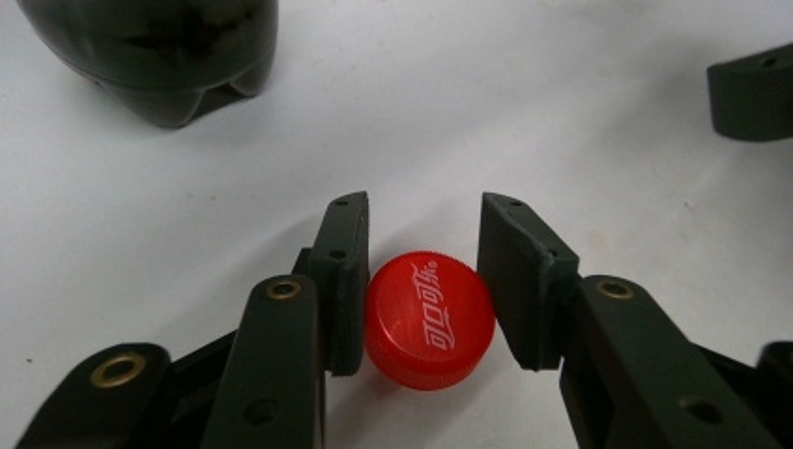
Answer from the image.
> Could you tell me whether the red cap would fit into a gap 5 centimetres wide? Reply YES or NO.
YES
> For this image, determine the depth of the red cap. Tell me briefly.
Maybe 8.5 centimetres.
